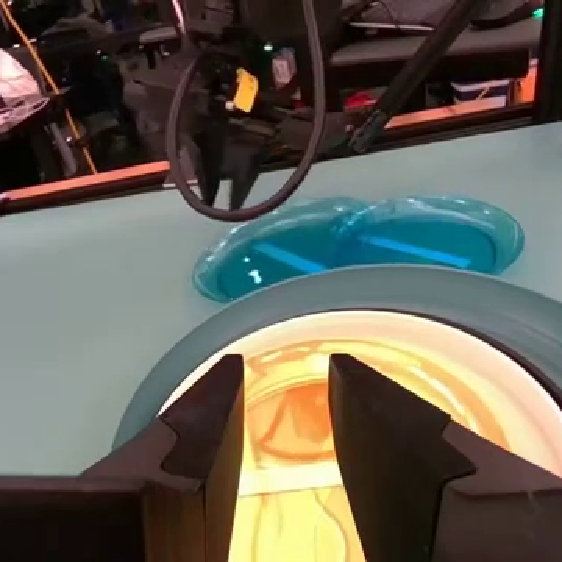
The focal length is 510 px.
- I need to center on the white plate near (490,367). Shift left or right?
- Confirmed: right.
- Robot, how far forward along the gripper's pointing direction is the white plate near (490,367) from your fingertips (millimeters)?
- Still 118 mm.
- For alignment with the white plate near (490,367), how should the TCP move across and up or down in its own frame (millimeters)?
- It's 112 mm right and 64 mm down in the gripper's frame.
